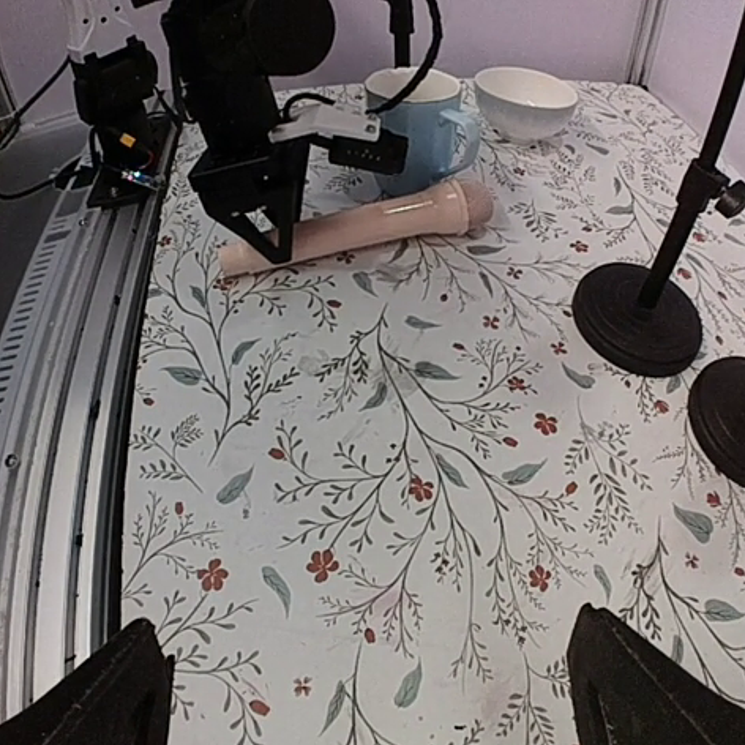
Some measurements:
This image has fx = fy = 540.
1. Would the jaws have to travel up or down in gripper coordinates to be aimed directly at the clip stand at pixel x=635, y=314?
Down
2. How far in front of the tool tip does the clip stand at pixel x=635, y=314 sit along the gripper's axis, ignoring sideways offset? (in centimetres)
29 centimetres
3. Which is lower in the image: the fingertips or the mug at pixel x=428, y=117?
The fingertips
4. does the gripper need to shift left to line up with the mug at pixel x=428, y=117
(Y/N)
N
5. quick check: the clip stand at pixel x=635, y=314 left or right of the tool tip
Right
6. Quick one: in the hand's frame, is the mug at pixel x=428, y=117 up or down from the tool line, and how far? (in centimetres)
Up 10 centimetres
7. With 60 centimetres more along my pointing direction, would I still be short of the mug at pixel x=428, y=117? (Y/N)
N
